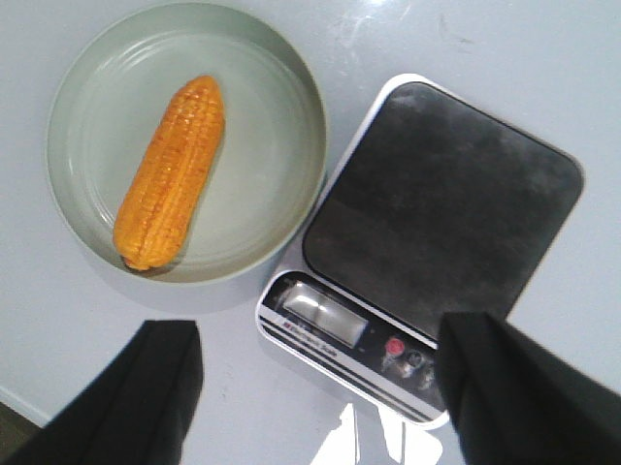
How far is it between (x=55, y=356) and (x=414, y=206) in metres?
0.28

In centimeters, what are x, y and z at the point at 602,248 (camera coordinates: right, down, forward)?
(20.2, 1.9, 33.1)

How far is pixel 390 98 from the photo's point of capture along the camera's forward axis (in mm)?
306

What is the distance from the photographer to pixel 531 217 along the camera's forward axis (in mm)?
297

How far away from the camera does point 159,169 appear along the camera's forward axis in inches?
12.19

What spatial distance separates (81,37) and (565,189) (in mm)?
358

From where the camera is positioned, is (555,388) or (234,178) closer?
(555,388)

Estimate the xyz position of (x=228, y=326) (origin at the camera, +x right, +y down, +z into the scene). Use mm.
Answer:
(-57, 77, 347)

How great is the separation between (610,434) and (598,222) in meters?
0.31

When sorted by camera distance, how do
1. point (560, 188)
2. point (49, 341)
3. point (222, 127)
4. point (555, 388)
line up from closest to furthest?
point (555, 388)
point (560, 188)
point (222, 127)
point (49, 341)

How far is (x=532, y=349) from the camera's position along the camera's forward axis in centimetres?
9.0

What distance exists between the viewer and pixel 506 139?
0.984ft

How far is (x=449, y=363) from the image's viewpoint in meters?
0.10

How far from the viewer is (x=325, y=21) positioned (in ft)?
1.15

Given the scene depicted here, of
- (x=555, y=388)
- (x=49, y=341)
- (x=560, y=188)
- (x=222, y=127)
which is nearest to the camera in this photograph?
(x=555, y=388)

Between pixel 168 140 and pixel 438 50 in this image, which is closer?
pixel 168 140

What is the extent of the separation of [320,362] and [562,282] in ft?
0.57

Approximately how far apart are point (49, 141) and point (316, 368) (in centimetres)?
24.1

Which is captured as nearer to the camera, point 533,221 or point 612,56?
point 533,221

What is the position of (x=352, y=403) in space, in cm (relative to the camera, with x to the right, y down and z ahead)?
(3.2, 12.8, 33.8)

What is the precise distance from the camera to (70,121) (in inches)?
13.52

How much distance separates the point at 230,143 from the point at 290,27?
0.10 m

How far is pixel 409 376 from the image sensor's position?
311mm
